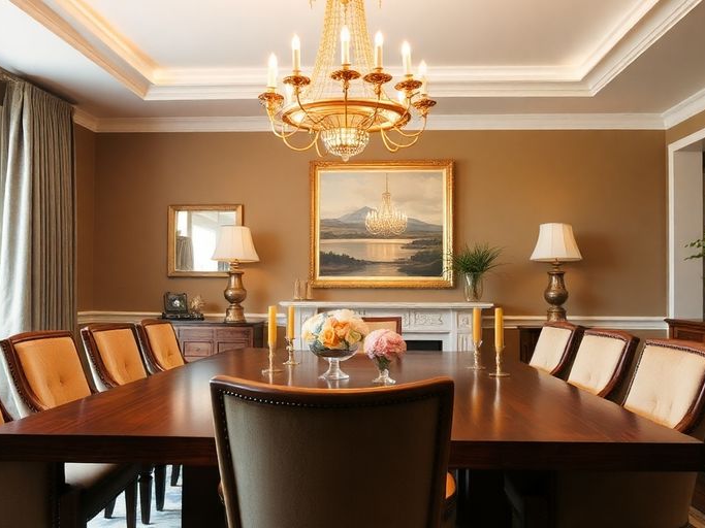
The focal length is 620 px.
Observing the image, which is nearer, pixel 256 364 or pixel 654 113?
pixel 256 364

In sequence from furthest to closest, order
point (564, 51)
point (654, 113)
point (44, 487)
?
1. point (654, 113)
2. point (564, 51)
3. point (44, 487)

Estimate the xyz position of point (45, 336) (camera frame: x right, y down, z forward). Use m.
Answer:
(-1.21, 0.29, 2.42)

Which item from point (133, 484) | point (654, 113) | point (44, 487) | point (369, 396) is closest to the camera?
point (369, 396)

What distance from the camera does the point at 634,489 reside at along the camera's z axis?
177 centimetres

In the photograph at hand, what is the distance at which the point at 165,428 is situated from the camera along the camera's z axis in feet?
5.03

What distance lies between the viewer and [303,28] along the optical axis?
12.6ft

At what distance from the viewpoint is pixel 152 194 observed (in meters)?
5.29

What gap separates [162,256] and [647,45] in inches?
154

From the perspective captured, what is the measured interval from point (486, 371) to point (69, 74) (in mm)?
3350

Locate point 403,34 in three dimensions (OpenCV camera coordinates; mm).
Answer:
(319, -1451, 3935)

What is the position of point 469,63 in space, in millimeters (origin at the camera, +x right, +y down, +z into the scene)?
(830, -1431, 4447)

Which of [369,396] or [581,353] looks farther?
[581,353]

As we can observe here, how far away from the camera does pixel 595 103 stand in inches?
189

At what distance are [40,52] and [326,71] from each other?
1735 millimetres

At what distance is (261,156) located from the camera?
5236mm

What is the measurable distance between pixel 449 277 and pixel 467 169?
909mm

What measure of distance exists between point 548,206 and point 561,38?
1515mm

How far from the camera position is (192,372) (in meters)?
2.54

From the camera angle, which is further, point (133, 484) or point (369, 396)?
point (133, 484)

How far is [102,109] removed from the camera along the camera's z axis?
16.3ft

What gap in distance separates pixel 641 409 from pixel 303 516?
1354 mm

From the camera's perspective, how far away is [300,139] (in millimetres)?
5286
